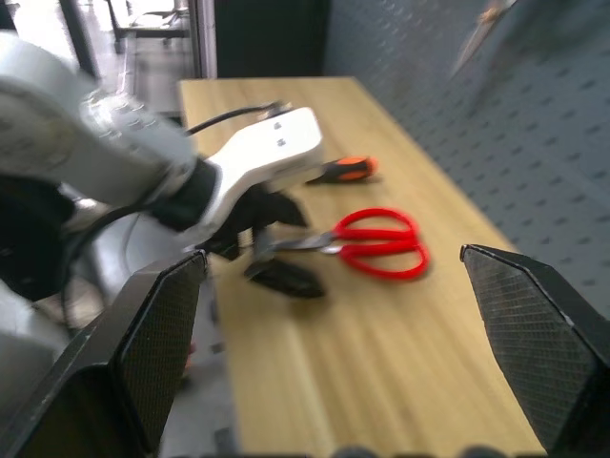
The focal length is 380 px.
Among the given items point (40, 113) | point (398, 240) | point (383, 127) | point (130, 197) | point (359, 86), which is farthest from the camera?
point (359, 86)

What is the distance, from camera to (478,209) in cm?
39.5

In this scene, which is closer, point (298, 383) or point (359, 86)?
point (298, 383)

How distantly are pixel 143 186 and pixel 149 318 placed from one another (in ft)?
0.580

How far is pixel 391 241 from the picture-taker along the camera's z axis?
35.7 cm

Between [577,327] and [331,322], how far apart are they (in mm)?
234

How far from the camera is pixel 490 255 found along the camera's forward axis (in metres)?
0.092

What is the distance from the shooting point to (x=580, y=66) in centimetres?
27.6

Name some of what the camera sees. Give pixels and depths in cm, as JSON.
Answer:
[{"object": "scissors", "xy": [376, 242], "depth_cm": 35.5}]

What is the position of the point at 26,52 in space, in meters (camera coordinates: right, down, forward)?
(-0.132, -0.086, 0.179)

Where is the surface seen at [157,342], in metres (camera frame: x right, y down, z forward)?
(-0.028, 0.022, 0.073)

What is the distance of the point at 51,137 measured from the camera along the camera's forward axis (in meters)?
0.186

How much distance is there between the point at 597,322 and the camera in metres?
0.064

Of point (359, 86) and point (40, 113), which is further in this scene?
point (359, 86)

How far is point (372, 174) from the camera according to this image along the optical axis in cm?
42.8

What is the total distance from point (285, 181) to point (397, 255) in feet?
0.492

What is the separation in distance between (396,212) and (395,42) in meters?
0.274

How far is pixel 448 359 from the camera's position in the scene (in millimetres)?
274
